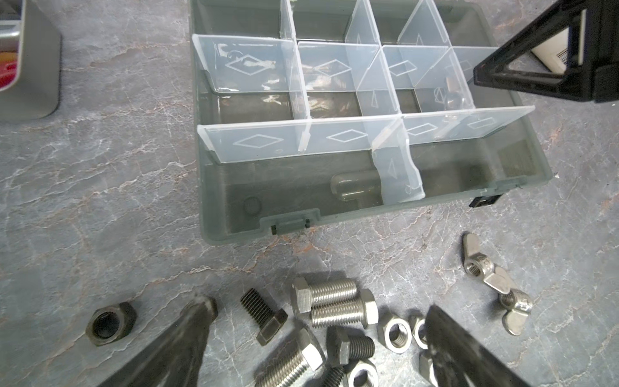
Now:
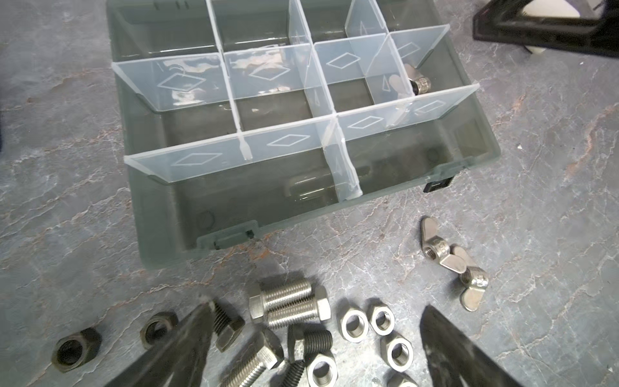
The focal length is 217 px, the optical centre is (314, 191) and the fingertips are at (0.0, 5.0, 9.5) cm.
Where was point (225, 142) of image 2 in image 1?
[292, 127]
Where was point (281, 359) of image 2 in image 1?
[323, 361]
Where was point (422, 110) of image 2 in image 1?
[473, 126]
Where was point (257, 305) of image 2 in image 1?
[305, 300]
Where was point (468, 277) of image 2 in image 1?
[510, 299]
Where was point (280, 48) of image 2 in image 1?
[350, 46]
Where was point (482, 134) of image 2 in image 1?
[532, 156]
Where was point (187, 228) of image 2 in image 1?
[234, 211]
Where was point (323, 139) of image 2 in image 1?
[375, 140]
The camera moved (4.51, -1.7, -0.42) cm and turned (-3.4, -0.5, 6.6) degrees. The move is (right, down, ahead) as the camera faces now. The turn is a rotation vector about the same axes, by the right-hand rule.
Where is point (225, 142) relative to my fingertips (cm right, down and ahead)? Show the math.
In image 1: (292, 127)
Lens distortion: small
With the camera's turn undone = (292, 127) rotated by (3.4, 0.5, -6.6) degrees = (285, 116)
Parallax in x = 285 − 225 = 60 px
Pixels from centre = 285 − 314 = -29 px
Depth = (focal length × move right − pixels from centre × move ahead) / parallax = (217 × 4.51 − (-29) × (-0.42)) / 60 = (978.67 − 12.18) / 60 = 966.49 / 60 = 16.1 cm
Right of the camera ≈ -6.7 cm
Down from the camera ≈ -3.4 cm
Offset = (right, down, depth) − fingertips = (-6.7, -3.4, 16.1) − (0.0, 5.0, 9.5) = (-6.7, -8.4, 6.6) cm
Between the fingers? no
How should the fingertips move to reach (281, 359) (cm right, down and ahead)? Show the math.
In image 1: (323, 361)
Lens distortion: small
With the camera's turn undone = (323, 361) rotated by (3.4, 0.5, -6.6) degrees = (342, 339)
Parallax in x = 342 − 281 = 61 px
Pixels from centre = 342 − 314 = 28 px
Depth = (focal length × move right − pixels from centre × move ahead) / parallax = (217 × 4.51 − 28 × (-0.42)) / 61 = (978.67 − (-11.76)) / 61 = 990.43 / 61 = 16.2 cm
Right of the camera ≈ -2.5 cm
Down from the camera ≈ 11.8 cm
Offset = (right, down, depth) − fingertips = (-2.5, 11.8, 16.2) − (0.0, 5.0, 9.5) = (-2.5, 6.8, 6.7) cm
Between the fingers? no
